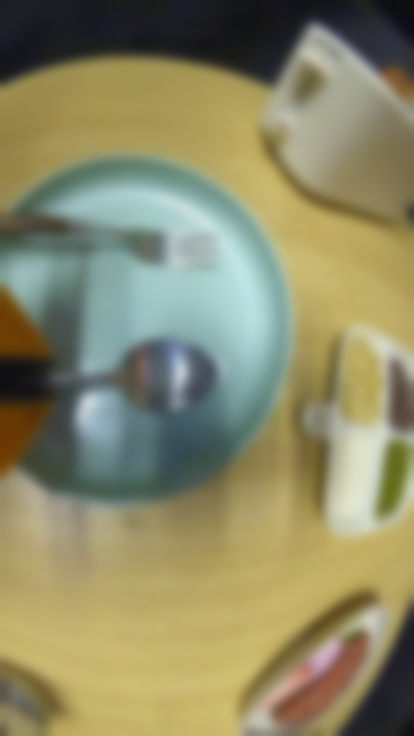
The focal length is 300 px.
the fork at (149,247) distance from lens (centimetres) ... 17.7
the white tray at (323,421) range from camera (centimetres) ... 18.4
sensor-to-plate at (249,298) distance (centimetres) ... 18.8
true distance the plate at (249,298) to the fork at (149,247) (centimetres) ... 7.9
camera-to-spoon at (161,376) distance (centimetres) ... 15.6
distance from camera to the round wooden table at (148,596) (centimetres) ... 14.8
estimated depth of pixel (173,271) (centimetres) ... 18.1
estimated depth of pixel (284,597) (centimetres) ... 17.5
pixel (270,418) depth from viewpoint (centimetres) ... 19.5
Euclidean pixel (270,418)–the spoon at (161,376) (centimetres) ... 8.9
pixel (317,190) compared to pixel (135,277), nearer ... pixel (135,277)
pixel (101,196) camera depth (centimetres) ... 17.0
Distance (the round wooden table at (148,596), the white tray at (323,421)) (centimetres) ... 17.1
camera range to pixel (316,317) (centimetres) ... 22.3
